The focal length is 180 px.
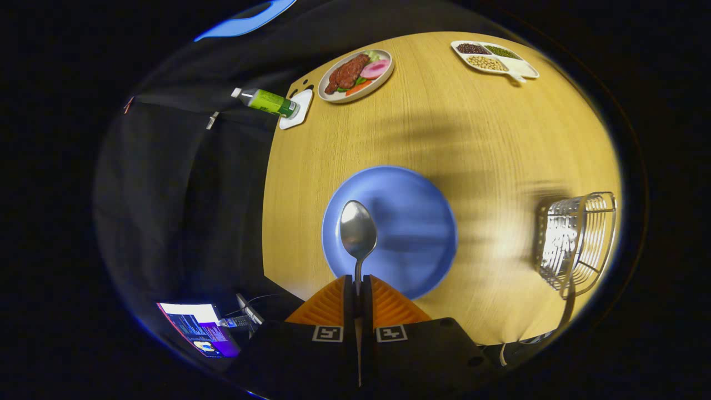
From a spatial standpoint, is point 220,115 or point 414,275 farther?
point 220,115

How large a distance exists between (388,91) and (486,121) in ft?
0.63

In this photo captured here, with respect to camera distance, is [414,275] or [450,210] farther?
[414,275]

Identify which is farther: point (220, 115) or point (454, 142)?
point (220, 115)

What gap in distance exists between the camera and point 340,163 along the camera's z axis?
0.33 meters

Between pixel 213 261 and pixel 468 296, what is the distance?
1055mm

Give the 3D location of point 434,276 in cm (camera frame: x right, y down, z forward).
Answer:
(9.3, 9.9, 19.7)

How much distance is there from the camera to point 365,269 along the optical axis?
0.27m

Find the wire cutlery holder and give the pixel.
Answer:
(577, 241)

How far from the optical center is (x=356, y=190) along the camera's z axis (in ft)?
0.92

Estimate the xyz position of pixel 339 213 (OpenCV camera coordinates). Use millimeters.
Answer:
(-32, 12, 290)

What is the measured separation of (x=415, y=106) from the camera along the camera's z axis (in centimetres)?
24.2

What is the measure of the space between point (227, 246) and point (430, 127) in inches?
39.72

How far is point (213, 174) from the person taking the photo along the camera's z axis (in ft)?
2.11

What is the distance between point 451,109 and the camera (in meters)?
0.21

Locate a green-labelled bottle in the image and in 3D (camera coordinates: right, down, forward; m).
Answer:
(266,101), at (-0.243, -0.317, 0.353)

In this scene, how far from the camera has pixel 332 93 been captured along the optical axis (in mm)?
351

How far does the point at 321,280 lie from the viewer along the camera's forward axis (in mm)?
343

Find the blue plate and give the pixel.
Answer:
(411, 222)

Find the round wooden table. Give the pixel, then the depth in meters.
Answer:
(444,128), 0.216 meters

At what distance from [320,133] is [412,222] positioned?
0.30 m

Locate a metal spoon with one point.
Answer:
[358, 236]
